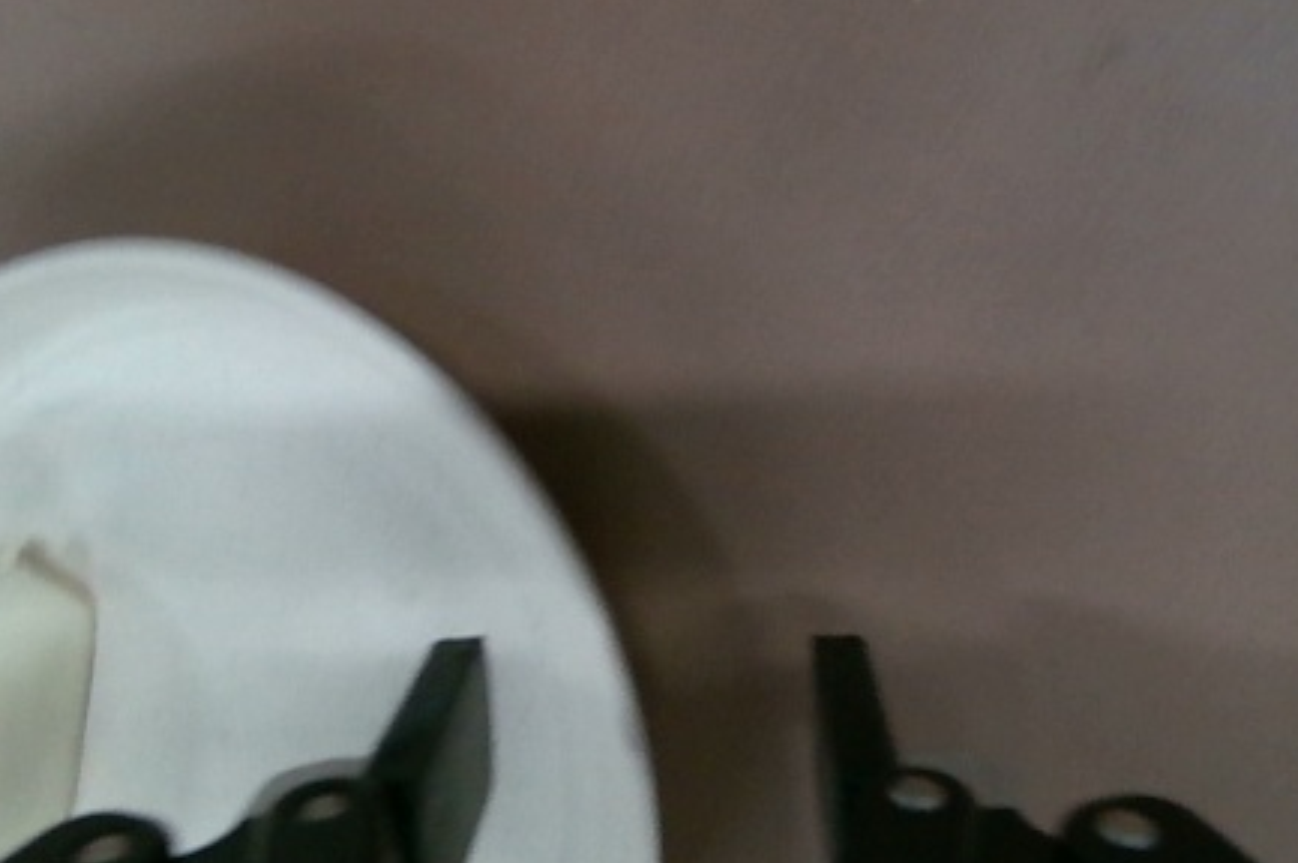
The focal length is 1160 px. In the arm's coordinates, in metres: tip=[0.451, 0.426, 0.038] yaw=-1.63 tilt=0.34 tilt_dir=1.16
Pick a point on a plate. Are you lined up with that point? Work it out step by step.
Plate: at (280, 507)
Spot straight below the gripper: (724, 624)
Gap right in the image ≈ -0.076 m
Gap up in the image ≈ 0.020 m
Image right, in the arm's axes = (cos(yaw), sin(yaw)) = (cos(-1.63), sin(-1.63)) = (-0.059, -0.998)
Image up, in the arm's axes = (-sin(yaw), cos(yaw)) = (0.998, -0.059)
Move = gap right · image right + gap up · image up = -0.076 · (-0.059, -0.998) + 0.020 · (0.998, -0.059) = (0.024, 0.075) m
Goal = tip + move = (0.451, 0.426) + (0.024, 0.075) = (0.475, 0.501) m
Length of the move = √(0.024² + 0.075²) = 0.079 m
Lined up (within 0.02 m)? 0.079 ≥ 0.02, so no
